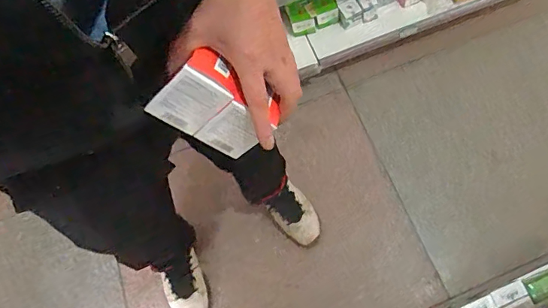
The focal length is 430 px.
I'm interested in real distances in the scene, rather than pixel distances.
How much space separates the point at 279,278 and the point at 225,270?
0.16 metres

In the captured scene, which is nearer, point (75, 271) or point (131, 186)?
point (131, 186)

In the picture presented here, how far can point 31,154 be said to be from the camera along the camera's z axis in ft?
1.81

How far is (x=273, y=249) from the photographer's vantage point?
1.23m

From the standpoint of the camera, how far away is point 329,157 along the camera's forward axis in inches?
51.55

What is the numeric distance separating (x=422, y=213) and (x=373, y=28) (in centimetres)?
59.2

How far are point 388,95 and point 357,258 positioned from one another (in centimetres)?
53.6

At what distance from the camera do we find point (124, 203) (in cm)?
65.3

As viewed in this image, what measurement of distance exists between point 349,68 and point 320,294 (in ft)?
2.33

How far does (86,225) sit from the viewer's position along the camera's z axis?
662 mm

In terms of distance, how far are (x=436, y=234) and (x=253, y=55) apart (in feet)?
3.21

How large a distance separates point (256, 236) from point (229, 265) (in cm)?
11.2

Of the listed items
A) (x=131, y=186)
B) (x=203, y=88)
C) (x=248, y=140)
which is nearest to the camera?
(x=203, y=88)

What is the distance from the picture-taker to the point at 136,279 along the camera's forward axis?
1280 mm

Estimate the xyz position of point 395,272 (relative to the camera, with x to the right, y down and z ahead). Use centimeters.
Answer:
(33.3, 31.9, 115.7)

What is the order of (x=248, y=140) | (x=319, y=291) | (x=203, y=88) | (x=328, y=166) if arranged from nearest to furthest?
(x=203, y=88) → (x=248, y=140) → (x=319, y=291) → (x=328, y=166)

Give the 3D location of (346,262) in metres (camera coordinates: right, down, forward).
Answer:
(0.205, 0.296, 1.190)

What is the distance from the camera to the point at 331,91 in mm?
1373

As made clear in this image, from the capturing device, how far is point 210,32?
0.40 m

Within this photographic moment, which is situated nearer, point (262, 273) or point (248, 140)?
point (248, 140)

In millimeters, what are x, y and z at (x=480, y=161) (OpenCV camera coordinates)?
(641, 23, 1265)

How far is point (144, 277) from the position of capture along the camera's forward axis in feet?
4.20

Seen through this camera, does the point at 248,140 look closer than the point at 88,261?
Yes
